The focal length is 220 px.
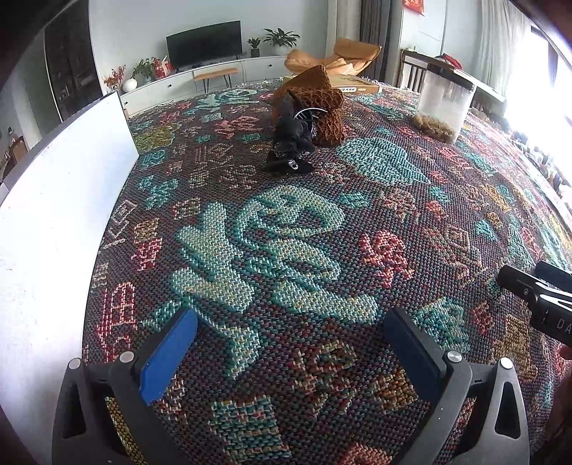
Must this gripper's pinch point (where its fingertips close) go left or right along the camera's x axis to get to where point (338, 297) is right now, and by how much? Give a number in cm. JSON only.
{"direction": "right", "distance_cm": 2.7}

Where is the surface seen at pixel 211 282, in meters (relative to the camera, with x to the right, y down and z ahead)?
(-0.046, 0.021, 0.122)

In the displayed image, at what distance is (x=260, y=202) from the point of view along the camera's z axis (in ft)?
0.530

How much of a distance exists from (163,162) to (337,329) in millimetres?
234

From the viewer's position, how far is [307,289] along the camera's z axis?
0.395ft

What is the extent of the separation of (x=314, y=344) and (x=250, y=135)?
22.5 cm

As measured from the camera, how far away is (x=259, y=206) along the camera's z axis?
0.520 ft

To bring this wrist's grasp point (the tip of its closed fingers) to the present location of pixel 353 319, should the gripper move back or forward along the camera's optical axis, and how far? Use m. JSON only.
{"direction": "back", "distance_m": 0.021}

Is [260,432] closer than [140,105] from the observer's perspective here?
Yes

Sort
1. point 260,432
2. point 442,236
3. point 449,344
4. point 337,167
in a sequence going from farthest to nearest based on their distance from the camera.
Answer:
point 337,167 > point 442,236 > point 449,344 > point 260,432

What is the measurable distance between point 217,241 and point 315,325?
0.266 ft

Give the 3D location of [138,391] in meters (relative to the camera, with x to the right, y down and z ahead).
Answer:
(-0.047, 0.046, 0.046)

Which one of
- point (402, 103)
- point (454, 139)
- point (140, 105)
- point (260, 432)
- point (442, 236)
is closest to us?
point (260, 432)

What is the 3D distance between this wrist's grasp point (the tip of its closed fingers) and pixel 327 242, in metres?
0.046

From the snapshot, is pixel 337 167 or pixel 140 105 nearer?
pixel 337 167

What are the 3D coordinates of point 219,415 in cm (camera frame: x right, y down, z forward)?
(-3.3, 8.0, 7.9)

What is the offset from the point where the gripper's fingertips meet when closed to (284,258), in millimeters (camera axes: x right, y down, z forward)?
(-3, -28, 2)

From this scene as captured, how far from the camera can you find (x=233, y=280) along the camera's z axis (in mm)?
123

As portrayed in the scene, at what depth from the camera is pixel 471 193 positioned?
17.8 cm

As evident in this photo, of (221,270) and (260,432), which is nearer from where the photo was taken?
(260,432)

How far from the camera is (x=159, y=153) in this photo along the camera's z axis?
0.219 meters

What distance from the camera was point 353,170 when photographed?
189mm

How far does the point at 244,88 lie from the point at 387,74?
2.397 meters

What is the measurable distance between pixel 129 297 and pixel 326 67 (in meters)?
1.931

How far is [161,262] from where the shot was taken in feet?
0.425

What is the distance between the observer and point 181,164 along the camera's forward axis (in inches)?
7.82
